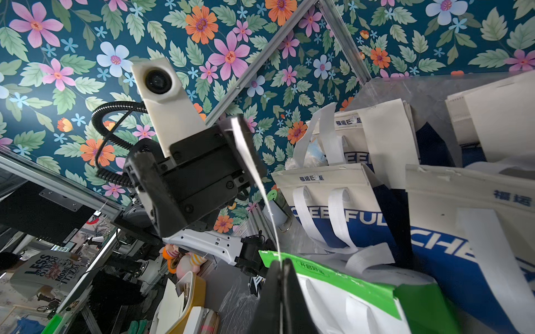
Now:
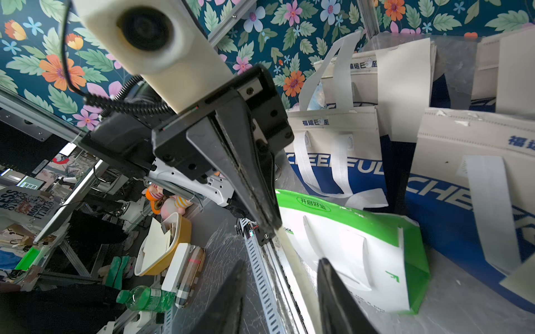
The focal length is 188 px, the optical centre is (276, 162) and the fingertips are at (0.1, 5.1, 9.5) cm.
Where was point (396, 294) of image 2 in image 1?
out of view
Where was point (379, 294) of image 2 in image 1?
out of view
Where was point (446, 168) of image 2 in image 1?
[444, 220]
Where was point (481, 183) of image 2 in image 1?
[479, 237]
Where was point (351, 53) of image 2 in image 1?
[332, 118]
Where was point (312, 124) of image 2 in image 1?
[309, 179]
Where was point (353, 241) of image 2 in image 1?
[357, 309]
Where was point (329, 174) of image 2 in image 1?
[331, 228]
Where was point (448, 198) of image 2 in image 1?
[457, 251]
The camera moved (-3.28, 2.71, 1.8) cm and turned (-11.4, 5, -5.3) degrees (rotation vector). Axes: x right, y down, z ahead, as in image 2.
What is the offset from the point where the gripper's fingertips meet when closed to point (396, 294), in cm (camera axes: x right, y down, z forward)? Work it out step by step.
In image 1: out of view, so can't triangulate
Depth by eye ≈ 23.4 cm
Right of the camera ≈ 14.9 cm
Down from the camera ≈ 15.5 cm
From the fingertips = (right, down, depth) - fingertips = (14.9, 15.5, 23.4) - (0.1, 5.1, 9.5) = (14.8, 10.4, 13.9) cm
Would the fingertips close on that exact spot? no
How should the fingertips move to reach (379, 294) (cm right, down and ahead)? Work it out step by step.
In image 1: out of view, so can't triangulate
Depth by eye ≈ 25.7 cm
Right of the camera ≈ 14.1 cm
Down from the camera ≈ 17.0 cm
From the fingertips = (right, down, depth) - fingertips = (14.1, 17.0, 25.7) - (0.1, 5.1, 9.5) = (14.0, 11.9, 16.2) cm
Would the fingertips close on that exact spot? no
